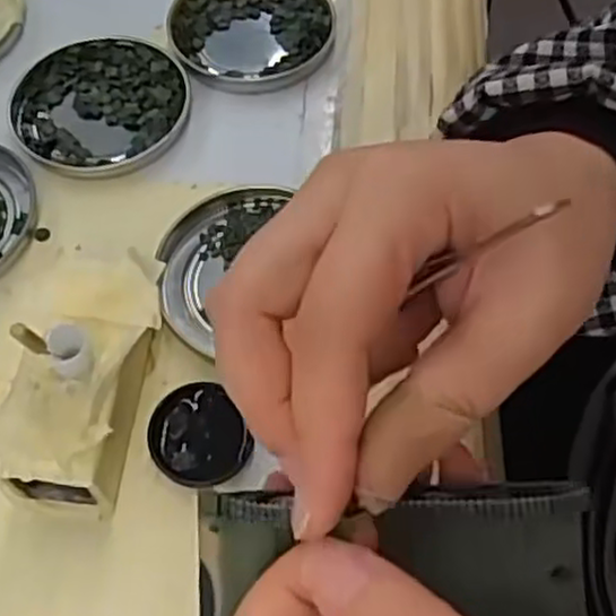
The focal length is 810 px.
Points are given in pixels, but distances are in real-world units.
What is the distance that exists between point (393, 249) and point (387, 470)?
1.95 inches

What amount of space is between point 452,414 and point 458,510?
0.028m

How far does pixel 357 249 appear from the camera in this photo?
185 millimetres

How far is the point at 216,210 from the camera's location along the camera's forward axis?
330mm

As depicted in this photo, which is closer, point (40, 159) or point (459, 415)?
point (459, 415)

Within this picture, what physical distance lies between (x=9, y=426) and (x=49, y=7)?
0.988 feet

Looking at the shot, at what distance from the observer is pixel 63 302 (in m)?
0.277

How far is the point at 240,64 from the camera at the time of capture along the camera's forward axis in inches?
14.78

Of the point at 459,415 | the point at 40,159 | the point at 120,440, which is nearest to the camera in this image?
the point at 459,415

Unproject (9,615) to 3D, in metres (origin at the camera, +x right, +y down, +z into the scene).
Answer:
(-0.094, 0.096, 0.260)

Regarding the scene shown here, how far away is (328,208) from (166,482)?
128mm

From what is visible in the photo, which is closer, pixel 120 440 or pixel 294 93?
pixel 120 440

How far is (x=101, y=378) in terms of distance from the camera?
0.863 ft

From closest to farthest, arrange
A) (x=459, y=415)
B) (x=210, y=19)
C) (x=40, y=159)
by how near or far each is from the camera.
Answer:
(x=459, y=415), (x=40, y=159), (x=210, y=19)

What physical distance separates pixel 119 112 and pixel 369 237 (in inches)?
8.38

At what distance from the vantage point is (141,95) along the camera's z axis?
360 millimetres

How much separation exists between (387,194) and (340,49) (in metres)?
0.214

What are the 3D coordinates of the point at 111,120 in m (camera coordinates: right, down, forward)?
(-0.089, -0.085, 0.359)

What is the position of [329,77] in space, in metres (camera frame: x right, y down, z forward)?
(0.010, -0.108, 0.370)

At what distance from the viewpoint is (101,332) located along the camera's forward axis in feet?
0.886

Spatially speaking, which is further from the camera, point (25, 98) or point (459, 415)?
point (25, 98)

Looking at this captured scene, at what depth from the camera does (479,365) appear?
0.194 metres

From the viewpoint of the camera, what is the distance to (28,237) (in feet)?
1.075
